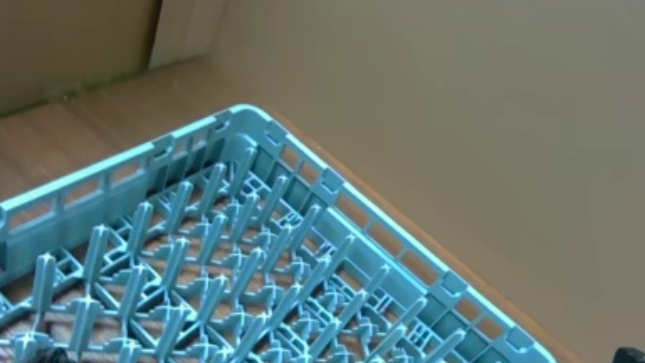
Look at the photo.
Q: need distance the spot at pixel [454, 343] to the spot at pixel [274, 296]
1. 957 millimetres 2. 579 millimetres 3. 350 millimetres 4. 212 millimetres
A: 4
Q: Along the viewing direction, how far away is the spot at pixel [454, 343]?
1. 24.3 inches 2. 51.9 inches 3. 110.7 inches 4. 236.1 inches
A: 1
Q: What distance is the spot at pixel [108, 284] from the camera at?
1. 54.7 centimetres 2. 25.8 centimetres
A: 1
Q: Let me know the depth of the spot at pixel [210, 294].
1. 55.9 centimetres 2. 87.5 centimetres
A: 1
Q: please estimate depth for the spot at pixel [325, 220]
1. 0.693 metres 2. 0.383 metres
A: 1
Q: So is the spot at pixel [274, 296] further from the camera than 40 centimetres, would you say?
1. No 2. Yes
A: 2
